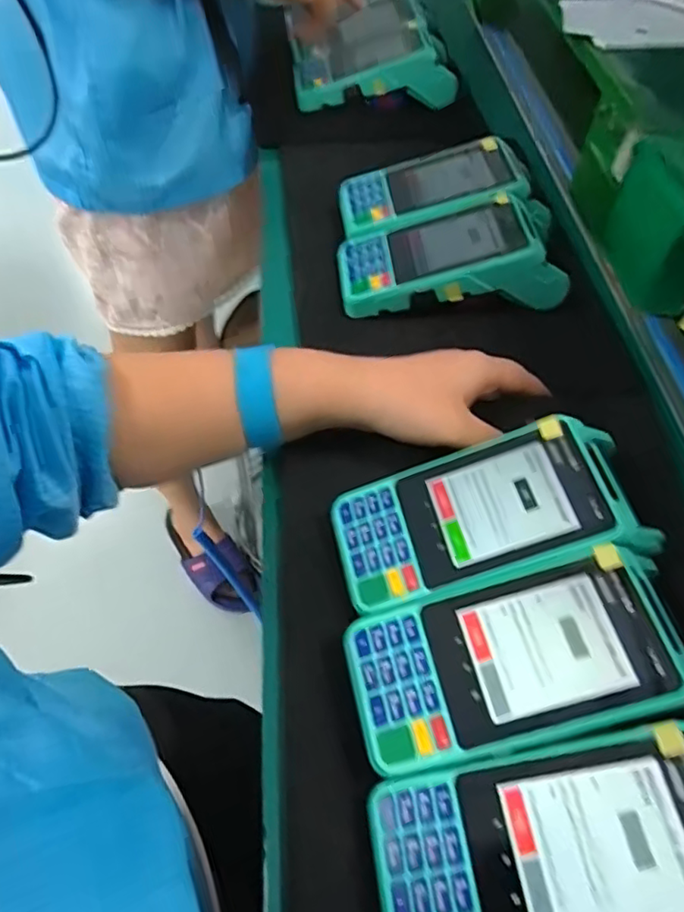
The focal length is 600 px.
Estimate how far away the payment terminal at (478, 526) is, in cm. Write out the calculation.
Endpoints: (349, 596), (660, 532)
True span ≈ 17.5 cm
Span in pixels = √((660 − 349)² + (596 − 532)²) = 318 px
Depth = focal length × true span / span in pixels = 600 × 17.5 / 318 = 33.0 cm
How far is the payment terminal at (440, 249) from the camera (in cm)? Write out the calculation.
Endpoints: (339, 282), (565, 273)
True span ≈ 17.8 cm
Span in pixels = √((565 − 339)² + (282 − 273)²) = 226 px
Depth = focal length × true span / span in pixels = 600 × 17.8 / 226 = 47.3 cm
